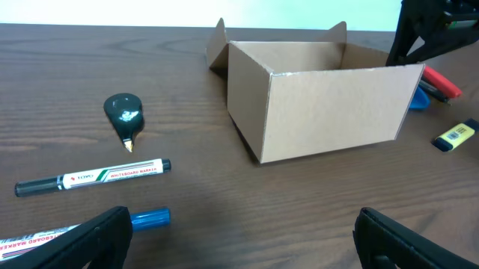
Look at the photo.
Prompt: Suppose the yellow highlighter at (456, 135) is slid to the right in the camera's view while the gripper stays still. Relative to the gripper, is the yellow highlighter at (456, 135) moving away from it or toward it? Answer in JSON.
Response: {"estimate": "away from it"}

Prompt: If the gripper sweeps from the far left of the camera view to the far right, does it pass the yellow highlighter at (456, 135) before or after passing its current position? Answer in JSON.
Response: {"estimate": "after"}

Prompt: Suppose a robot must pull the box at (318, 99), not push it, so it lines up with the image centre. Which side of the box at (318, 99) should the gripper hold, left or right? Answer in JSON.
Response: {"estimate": "left"}

